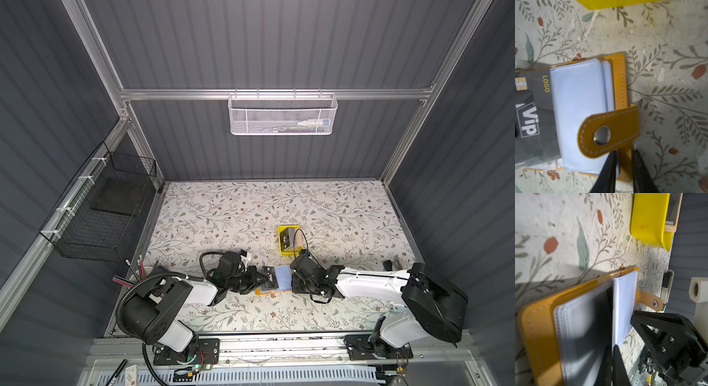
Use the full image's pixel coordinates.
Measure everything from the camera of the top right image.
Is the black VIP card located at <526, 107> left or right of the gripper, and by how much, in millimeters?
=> Left by 93 millimeters
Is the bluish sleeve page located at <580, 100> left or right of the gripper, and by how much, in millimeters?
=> Left by 39 millimeters
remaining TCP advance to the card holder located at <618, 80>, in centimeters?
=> 2.4 centimeters
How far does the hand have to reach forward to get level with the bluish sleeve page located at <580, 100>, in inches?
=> 0.9 inches
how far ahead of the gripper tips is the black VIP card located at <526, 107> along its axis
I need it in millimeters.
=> 26 millimeters
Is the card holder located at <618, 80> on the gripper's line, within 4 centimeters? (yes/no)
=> No
